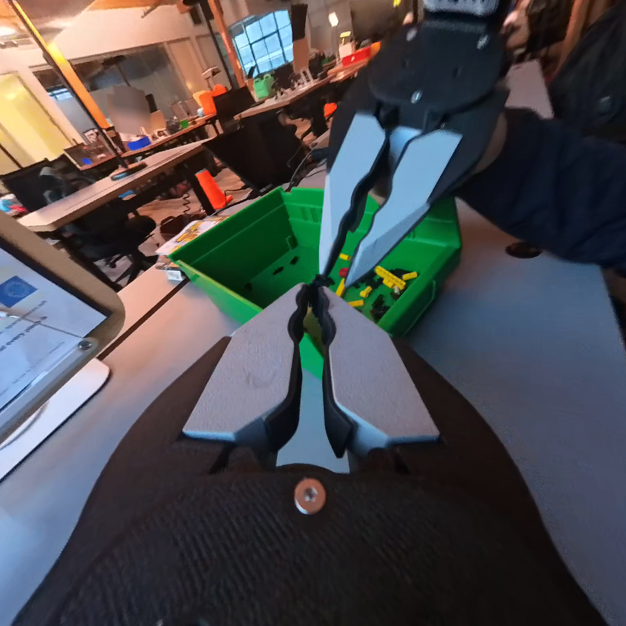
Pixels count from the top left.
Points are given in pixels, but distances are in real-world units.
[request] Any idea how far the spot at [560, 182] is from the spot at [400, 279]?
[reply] 164 mm
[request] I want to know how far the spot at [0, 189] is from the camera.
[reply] 4509 mm
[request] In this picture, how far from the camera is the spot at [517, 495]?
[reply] 53 mm
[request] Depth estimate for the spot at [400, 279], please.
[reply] 327 mm
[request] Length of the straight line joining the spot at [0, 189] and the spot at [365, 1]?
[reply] 7345 mm
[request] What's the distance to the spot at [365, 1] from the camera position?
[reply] 4892 mm
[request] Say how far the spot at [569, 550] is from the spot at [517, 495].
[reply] 168 mm
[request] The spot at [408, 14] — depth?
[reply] 4097 mm
